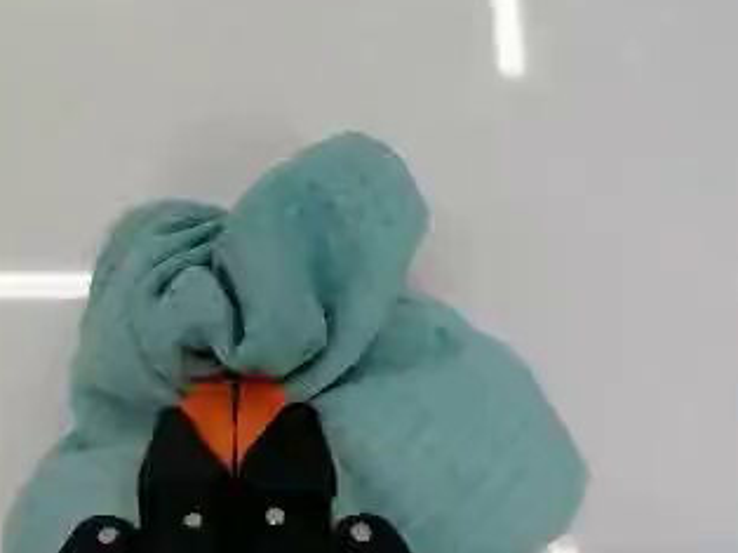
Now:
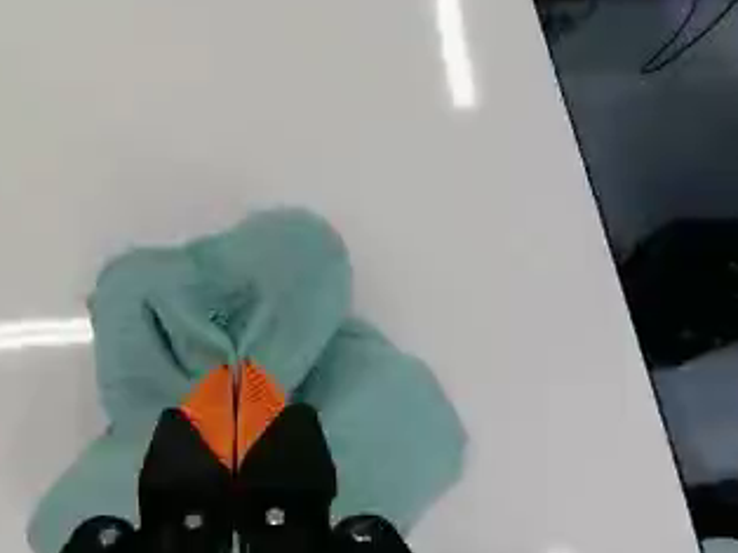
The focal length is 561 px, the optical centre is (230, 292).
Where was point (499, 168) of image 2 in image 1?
[725, 199]
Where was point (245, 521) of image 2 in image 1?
on the gripper
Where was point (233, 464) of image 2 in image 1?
on the gripper
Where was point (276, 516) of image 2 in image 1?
on the gripper
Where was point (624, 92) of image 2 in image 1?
hidden
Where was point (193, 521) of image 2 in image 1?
on the gripper
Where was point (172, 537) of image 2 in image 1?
on the gripper
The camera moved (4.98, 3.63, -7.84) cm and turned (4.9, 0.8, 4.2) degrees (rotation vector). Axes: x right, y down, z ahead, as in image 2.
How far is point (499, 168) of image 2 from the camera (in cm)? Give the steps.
In image 1: (725, 199)
Lens distortion: too large to triangulate
Estimated depth ~ 31.7 cm
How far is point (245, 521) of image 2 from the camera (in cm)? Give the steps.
In image 1: it moves with the camera, so can't triangulate
Estimated depth ~ 13.1 cm
